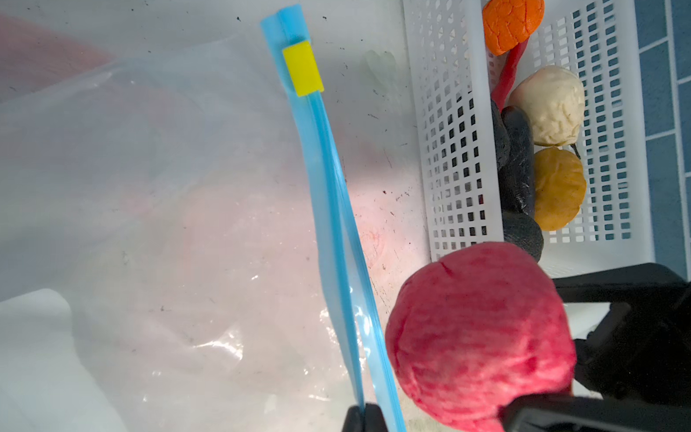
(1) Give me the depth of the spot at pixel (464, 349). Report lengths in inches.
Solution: ~3.4 inches.
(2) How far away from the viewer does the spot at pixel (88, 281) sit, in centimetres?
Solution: ~18.0 centimetres.
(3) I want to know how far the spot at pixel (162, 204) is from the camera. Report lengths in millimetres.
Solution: ~201 millimetres.
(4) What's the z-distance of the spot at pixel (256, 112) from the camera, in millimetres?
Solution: ~234 millimetres.
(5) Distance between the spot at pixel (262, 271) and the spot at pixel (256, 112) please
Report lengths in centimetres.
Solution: ~11.2 centimetres.
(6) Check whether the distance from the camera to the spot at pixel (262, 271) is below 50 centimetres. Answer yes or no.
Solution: Yes.
